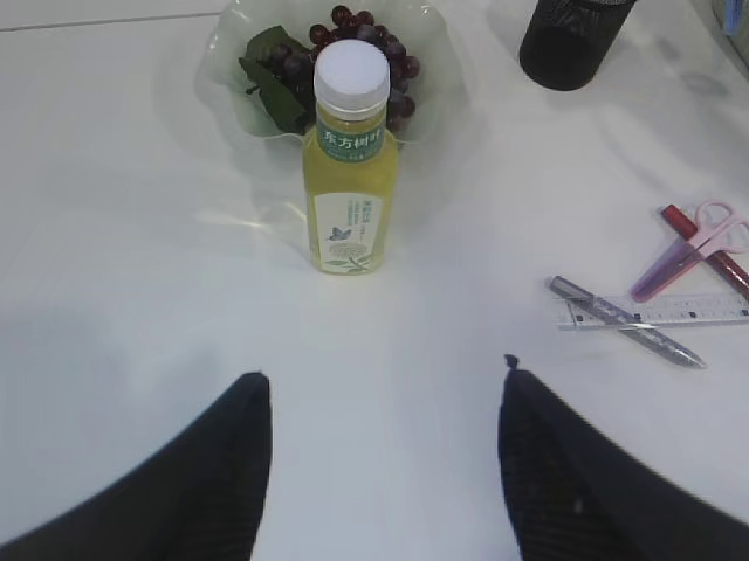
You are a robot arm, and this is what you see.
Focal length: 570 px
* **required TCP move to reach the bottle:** 19mm to the left, 16mm up, 230mm forward
